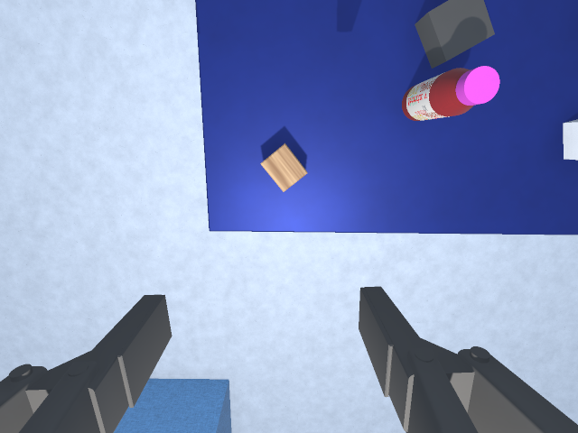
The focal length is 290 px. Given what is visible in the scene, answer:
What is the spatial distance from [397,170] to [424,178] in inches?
1.47

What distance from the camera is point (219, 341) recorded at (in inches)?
57.10

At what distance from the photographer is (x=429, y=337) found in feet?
4.744

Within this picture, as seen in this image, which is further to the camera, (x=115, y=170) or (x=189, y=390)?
(x=189, y=390)

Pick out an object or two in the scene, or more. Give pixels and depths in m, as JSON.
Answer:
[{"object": "bottle", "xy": [451, 93], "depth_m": 0.271}, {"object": "block", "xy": [284, 168], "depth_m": 0.348}]

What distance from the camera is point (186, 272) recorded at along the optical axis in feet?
4.452

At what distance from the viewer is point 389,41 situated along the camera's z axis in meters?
0.353

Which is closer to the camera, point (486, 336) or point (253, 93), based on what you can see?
point (253, 93)

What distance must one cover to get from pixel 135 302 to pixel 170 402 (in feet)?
1.612

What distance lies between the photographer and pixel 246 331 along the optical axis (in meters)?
1.436

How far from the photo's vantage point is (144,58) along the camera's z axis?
113.0 centimetres

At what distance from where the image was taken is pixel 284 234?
131.0cm

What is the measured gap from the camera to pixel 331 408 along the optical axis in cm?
155.5

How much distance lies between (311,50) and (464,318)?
1.513 metres

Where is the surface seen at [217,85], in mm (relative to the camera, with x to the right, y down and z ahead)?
(-89, -163, 365)

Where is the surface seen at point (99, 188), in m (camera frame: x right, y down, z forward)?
(-0.809, -0.118, 1.258)

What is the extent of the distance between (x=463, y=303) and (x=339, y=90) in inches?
55.41

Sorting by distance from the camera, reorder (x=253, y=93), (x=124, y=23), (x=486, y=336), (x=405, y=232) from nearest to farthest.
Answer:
(x=253, y=93) → (x=405, y=232) → (x=124, y=23) → (x=486, y=336)
